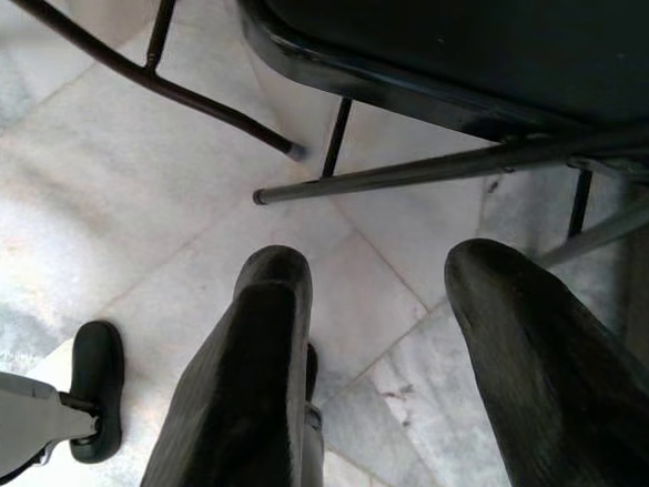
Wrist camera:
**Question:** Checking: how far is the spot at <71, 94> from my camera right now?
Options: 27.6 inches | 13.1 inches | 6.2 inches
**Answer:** 27.6 inches

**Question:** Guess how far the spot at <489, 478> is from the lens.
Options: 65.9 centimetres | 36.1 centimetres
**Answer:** 65.9 centimetres

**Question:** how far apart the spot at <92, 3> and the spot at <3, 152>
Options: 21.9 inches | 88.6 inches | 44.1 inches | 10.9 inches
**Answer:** 10.9 inches

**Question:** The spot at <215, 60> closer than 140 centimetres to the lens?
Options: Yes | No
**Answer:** Yes

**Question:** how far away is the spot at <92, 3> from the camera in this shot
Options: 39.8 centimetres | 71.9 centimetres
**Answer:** 71.9 centimetres

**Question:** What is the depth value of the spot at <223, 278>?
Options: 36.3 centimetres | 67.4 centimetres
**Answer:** 67.4 centimetres

